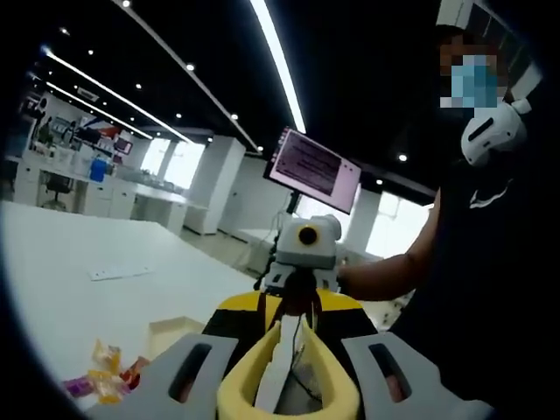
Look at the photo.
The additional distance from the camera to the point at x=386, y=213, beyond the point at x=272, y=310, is four hundred thirty-four centimetres.
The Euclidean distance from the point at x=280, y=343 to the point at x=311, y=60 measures two hundred sixty-one centimetres.
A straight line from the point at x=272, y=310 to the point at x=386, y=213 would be five hundred eight centimetres long.
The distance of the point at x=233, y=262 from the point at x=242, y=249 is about one hundred nine centimetres.
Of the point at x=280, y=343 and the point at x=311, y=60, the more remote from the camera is the point at x=311, y=60.
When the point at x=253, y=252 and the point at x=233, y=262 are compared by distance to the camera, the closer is the point at x=253, y=252.
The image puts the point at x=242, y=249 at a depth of four hundred thirty-one centimetres.
